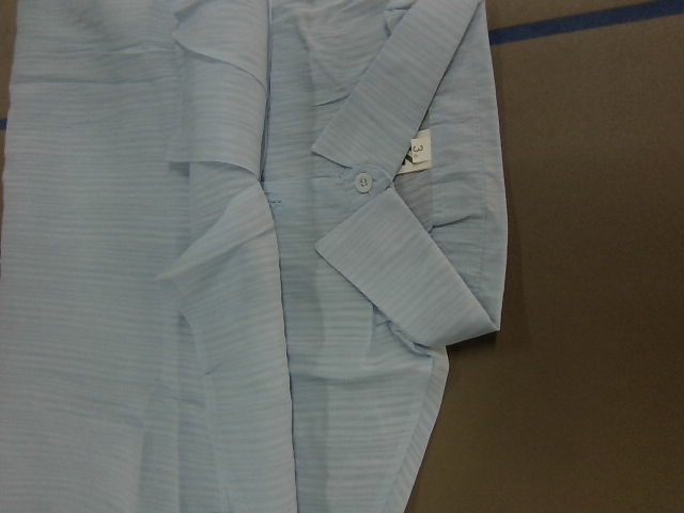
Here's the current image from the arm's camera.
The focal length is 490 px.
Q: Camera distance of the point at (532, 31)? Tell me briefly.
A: The distance between the lens and the point at (532, 31) is 29 cm.
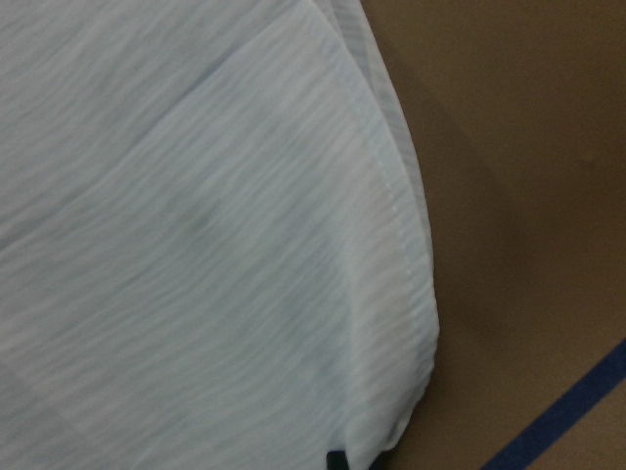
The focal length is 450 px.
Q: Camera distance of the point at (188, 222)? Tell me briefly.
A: The distance between the lens and the point at (188, 222) is 15 cm.
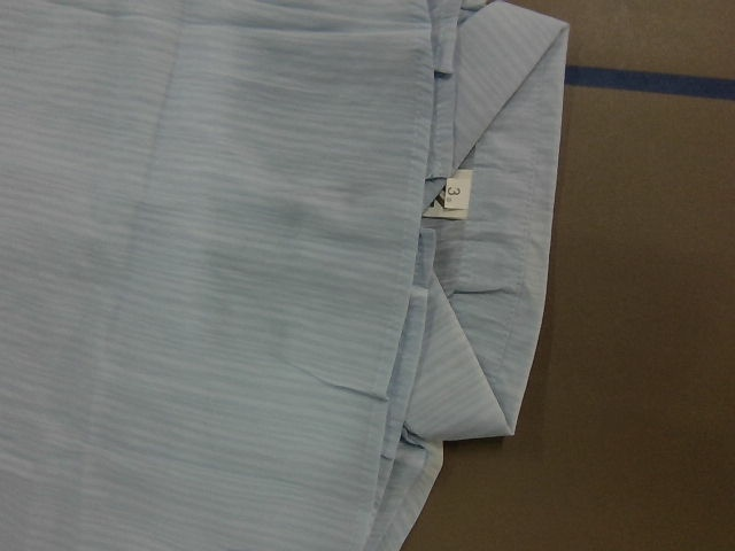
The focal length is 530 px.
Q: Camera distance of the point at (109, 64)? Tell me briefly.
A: The distance between the lens and the point at (109, 64) is 30 cm.
